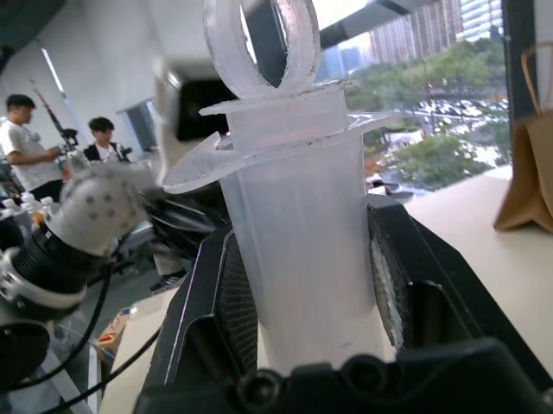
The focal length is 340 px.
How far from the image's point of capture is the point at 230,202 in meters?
0.078

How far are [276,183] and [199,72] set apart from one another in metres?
0.125

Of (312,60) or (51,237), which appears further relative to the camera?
(51,237)

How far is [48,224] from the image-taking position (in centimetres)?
25.1

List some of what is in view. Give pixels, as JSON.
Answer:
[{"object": "plunger ring", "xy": [259, 39]}]

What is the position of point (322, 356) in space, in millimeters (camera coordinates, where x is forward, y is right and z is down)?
(89, 13, 39)

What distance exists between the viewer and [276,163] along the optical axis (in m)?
0.072

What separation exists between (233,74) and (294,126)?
0.054 ft

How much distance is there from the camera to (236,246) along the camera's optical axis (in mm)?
87

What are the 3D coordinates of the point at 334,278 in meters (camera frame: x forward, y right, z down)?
(0.082, 0.015, 0.017)

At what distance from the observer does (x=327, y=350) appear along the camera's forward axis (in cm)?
8.8

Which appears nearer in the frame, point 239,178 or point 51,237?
point 239,178

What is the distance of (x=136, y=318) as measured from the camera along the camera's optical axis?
562 millimetres

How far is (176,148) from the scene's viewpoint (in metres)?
0.189

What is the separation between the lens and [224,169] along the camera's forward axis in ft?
0.231

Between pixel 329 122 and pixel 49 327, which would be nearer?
pixel 329 122
